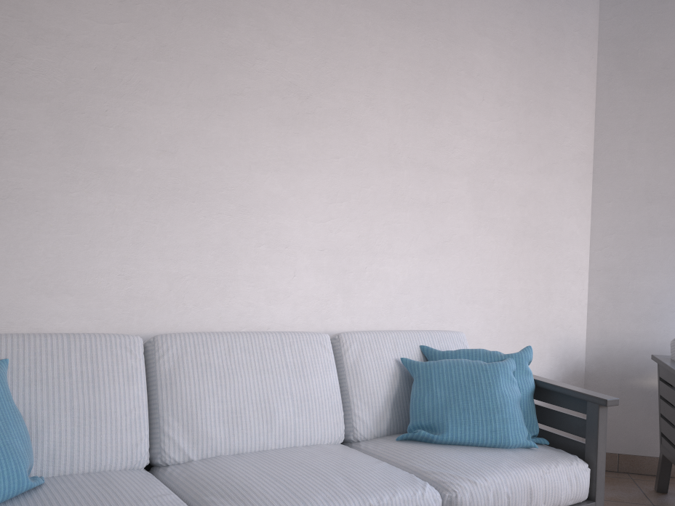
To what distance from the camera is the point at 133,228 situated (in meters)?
2.12

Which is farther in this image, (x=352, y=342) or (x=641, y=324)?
(x=641, y=324)

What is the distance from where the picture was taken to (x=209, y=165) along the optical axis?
2.27 metres

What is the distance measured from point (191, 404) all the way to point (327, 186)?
102cm

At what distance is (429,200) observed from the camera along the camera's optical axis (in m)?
2.82

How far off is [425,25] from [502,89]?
20.8 inches

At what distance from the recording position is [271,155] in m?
2.40

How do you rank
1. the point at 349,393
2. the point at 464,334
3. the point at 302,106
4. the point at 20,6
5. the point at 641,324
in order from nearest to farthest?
the point at 20,6, the point at 349,393, the point at 302,106, the point at 464,334, the point at 641,324

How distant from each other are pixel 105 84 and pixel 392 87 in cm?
117

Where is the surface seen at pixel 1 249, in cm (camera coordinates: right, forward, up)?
(-98, 191, 1)

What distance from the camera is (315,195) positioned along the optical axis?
2.50 meters

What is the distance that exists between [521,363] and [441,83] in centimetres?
128

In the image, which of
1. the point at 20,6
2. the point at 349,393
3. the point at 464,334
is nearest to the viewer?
the point at 20,6

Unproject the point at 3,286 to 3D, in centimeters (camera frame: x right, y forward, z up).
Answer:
(-98, 191, -10)

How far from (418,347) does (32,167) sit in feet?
4.86

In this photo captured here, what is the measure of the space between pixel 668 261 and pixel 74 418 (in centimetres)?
297

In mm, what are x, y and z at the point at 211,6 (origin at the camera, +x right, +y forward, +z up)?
(-440, 2274, 861)

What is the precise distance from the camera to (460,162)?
2.93m

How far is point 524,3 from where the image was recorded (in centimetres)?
317

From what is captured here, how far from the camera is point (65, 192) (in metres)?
2.01

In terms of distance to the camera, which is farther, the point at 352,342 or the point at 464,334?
the point at 464,334

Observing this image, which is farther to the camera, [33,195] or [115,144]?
[115,144]

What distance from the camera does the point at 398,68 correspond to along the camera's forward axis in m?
2.73
